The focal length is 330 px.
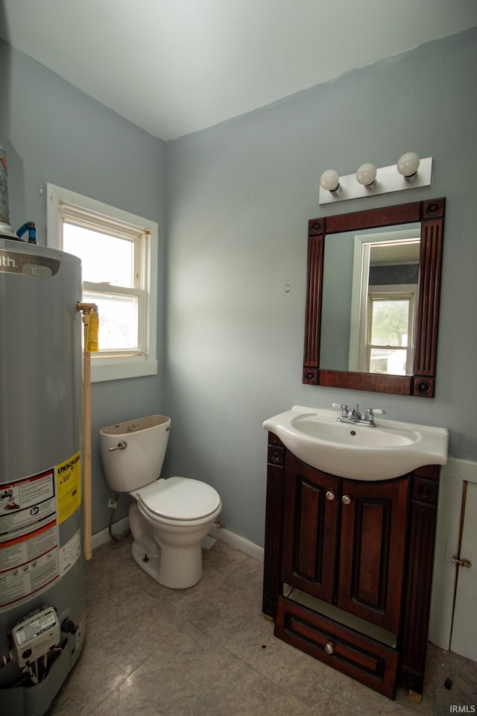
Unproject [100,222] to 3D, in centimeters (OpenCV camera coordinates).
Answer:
(-81, -80, 195)

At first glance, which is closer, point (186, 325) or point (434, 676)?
point (434, 676)

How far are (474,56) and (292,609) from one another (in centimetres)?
233

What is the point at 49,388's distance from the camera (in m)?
1.08

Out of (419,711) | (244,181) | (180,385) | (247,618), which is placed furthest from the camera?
(180,385)

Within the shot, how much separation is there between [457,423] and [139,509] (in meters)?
1.59

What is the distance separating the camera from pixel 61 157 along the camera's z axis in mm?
1676

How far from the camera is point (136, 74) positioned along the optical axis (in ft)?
5.28

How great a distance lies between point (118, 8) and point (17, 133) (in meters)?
0.67

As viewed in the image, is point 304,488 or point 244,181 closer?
point 304,488

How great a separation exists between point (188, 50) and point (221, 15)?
0.75ft

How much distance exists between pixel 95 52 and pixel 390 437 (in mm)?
2135

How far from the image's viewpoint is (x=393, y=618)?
1.18 m

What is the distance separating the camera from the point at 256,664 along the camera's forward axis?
1.30 meters

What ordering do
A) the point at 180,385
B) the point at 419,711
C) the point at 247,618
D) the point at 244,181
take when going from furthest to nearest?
the point at 180,385 > the point at 244,181 > the point at 247,618 > the point at 419,711

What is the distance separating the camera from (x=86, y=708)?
1123mm

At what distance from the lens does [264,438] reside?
1869mm

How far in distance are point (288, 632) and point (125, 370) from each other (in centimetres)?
155

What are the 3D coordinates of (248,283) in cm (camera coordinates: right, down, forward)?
(6, -43, 189)

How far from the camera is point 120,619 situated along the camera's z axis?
1487mm

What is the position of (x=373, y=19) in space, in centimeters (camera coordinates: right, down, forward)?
(52, -131, 128)

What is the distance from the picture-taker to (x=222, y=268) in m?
2.00

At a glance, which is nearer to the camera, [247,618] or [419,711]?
[419,711]
